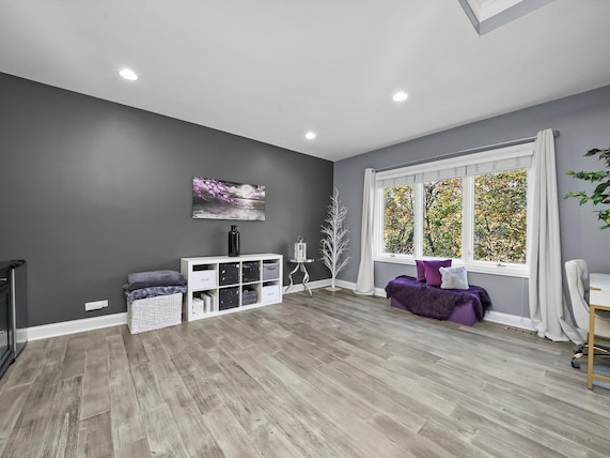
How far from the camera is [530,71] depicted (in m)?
2.42

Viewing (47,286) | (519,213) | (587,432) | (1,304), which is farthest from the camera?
(519,213)

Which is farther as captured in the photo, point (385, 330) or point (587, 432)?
point (385, 330)

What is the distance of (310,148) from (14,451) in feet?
15.2

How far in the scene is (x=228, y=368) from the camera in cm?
214

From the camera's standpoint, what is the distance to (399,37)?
2017 mm

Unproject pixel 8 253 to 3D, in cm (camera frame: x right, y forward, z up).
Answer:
(-296, 251, -24)

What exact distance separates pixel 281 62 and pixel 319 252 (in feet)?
12.1

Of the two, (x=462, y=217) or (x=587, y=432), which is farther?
(x=462, y=217)

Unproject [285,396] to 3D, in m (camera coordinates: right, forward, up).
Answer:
(-0.14, 1.79, -1.18)

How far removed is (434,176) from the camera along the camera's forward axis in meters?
4.00

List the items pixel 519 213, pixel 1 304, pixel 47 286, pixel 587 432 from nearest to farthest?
pixel 587 432 < pixel 1 304 < pixel 47 286 < pixel 519 213

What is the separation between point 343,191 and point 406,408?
4208 mm

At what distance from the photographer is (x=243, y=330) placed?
2995 millimetres

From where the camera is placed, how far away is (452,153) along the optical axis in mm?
3763

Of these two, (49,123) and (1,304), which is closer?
(1,304)

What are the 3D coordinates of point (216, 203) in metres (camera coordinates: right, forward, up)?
(-1.36, 3.88, 0.38)

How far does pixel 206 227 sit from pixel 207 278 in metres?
0.82

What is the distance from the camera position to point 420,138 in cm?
417

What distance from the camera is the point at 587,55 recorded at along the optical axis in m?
2.21

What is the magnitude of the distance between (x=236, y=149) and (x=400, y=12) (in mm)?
2947

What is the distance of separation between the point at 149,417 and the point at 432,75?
3587 millimetres

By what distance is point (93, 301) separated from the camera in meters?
2.91
